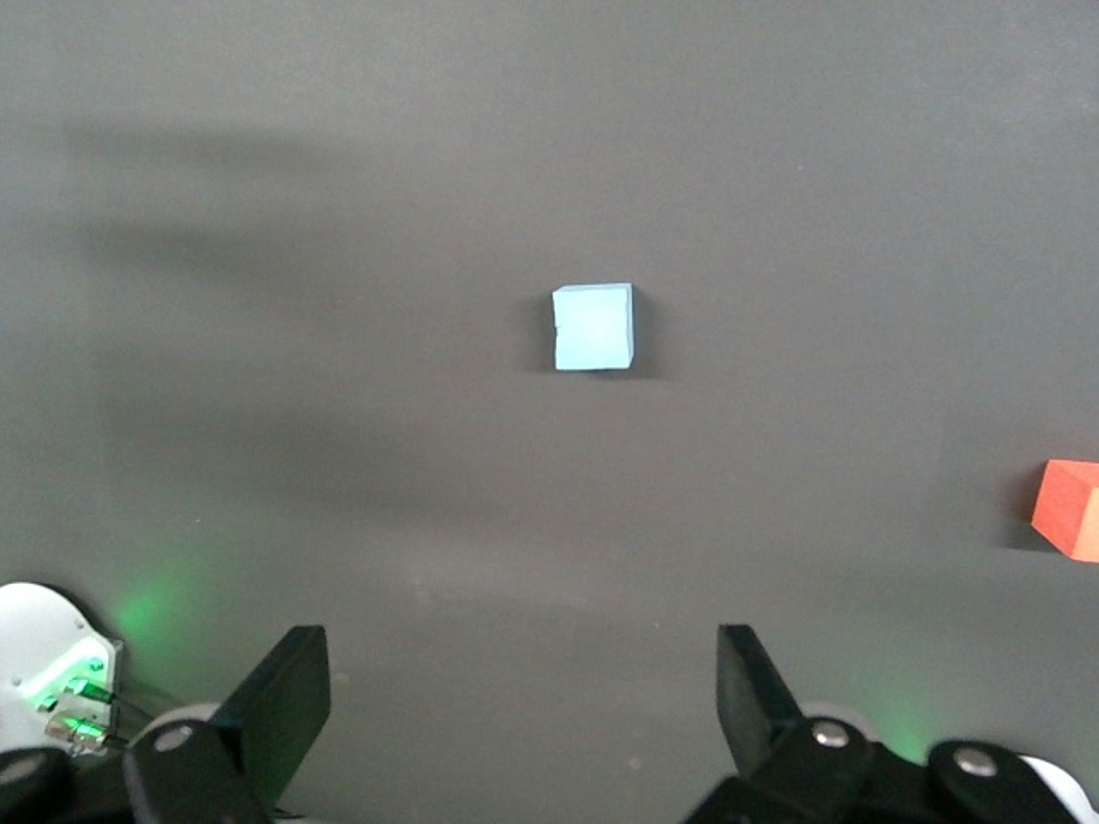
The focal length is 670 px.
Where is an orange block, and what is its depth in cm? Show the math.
Pixel: (1068, 508)
Opposite edges: (1064, 460), (1064, 555)
Size in pixels = 555 - 460 = 95 px
Physical size: about 7.7 cm
Depth = focal length * physical size / size in pixels = 670 * 7.7 / 95 = 54.3 cm
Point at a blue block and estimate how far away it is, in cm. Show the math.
Pixel: (596, 328)
Opposite edges: (592, 284), (594, 369)
Size in pixels = sqrt((594 - 592)^2 + (369 - 284)^2) = 85 px
Physical size: about 6.7 cm
Depth = focal length * physical size / size in pixels = 670 * 6.7 / 85 = 52.8 cm
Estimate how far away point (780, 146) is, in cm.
51.4
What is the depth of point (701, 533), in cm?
61.2
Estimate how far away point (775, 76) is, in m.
0.500
